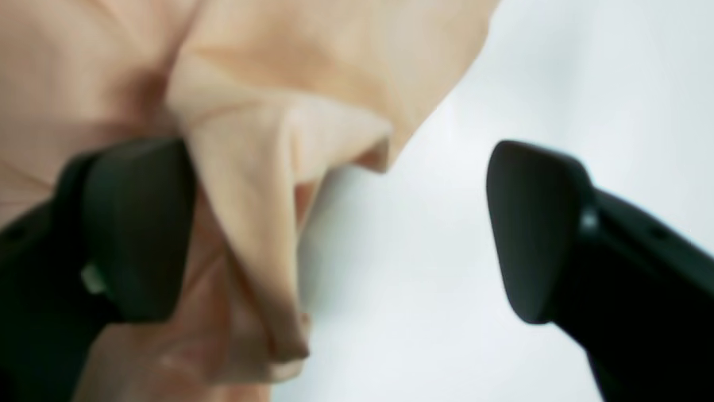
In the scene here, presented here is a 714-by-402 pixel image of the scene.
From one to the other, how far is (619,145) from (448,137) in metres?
0.086

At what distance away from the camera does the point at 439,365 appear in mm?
217

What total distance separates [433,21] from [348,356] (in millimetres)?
154

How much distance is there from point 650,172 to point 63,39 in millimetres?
259

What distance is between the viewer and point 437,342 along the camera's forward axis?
0.216 metres

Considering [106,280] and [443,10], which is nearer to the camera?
[106,280]

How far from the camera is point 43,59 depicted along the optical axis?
139 mm

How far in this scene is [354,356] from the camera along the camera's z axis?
20.9 cm

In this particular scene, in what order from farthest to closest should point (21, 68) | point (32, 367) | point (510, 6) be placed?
point (510, 6) → point (21, 68) → point (32, 367)

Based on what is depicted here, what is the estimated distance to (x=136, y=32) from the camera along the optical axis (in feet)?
0.494

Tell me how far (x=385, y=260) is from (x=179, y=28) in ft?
0.425

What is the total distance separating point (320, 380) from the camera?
0.208m

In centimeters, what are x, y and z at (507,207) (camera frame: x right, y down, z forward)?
(3.1, 0.1, 9.2)

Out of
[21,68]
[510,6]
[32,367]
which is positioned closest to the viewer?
[32,367]

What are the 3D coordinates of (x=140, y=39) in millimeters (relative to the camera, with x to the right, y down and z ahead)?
(-78, -58, 151)

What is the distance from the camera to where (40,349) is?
0.208 feet

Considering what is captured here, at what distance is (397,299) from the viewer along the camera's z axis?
0.686 feet

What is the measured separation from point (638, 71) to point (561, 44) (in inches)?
1.66

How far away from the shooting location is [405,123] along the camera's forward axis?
0.185 m

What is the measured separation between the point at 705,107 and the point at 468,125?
0.123 meters

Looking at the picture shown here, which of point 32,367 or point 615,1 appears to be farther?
point 615,1

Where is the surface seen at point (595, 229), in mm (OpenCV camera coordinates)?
(37, 4, 69)

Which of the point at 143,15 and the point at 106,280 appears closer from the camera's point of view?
the point at 106,280
